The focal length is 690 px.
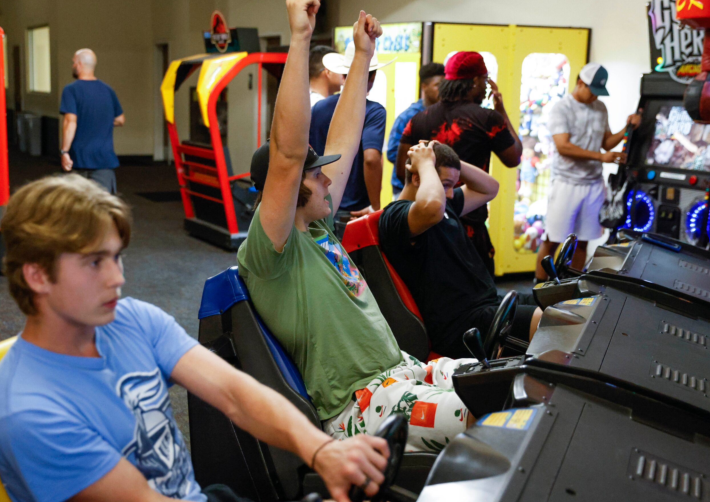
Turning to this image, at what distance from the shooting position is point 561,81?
5.02m

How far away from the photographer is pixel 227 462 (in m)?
1.80

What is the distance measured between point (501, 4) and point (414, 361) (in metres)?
4.34

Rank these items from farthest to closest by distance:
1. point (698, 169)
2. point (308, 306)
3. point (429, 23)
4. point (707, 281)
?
point (429, 23)
point (698, 169)
point (707, 281)
point (308, 306)

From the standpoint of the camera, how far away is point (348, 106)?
227cm

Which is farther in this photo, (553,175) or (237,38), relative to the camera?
(237,38)

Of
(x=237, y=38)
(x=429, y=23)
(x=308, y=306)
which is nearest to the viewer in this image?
(x=308, y=306)

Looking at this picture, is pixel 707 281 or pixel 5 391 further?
pixel 707 281

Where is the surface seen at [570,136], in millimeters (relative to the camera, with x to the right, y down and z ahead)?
(1440, -767, 4596)

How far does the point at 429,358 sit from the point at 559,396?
1.14 m

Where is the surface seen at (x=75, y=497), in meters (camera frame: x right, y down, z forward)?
(-0.43, 0.38, 1.07)

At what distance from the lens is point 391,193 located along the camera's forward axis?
5108 millimetres

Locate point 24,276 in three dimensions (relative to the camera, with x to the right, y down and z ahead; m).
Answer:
(-0.51, 0.04, 1.07)

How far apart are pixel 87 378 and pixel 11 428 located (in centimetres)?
14

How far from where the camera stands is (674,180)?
3.99 metres

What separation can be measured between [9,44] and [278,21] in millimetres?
11214

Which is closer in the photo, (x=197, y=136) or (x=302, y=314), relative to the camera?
(x=302, y=314)

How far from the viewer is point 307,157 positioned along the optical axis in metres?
1.86

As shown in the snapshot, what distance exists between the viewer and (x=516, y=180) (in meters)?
5.03

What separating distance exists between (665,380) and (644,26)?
3.88m

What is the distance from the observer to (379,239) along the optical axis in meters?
2.48

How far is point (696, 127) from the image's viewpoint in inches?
155

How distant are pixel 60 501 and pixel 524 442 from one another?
0.74 metres
